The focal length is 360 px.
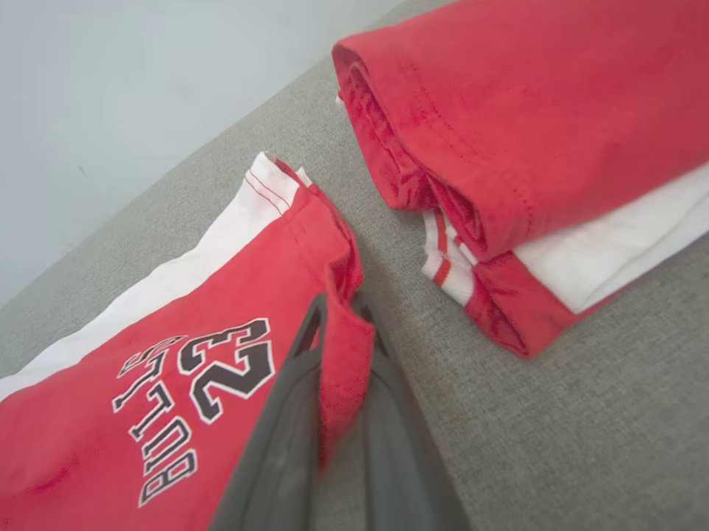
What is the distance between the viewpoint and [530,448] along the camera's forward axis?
9.7 cm

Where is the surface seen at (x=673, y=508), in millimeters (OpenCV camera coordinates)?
(75, 57, 81)

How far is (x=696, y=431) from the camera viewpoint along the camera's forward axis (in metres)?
0.087

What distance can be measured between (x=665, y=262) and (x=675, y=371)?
0.110 feet

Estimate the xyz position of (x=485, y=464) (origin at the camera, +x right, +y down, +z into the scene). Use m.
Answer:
(0.036, 0.055, 0.098)

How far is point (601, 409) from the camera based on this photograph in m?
0.096

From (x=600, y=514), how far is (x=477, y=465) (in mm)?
30

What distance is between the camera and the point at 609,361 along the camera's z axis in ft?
0.331

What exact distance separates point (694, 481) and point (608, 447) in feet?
0.062

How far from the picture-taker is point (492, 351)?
11.4 cm

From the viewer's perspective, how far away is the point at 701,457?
8.4 cm

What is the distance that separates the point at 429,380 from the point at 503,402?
0.023 m

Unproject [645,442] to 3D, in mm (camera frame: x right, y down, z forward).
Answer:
(74, 45, 89)

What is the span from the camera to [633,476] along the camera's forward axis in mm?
87

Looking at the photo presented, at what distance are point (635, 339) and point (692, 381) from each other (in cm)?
1.6

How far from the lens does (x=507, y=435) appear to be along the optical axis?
10.0cm

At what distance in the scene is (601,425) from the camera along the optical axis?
0.309ft
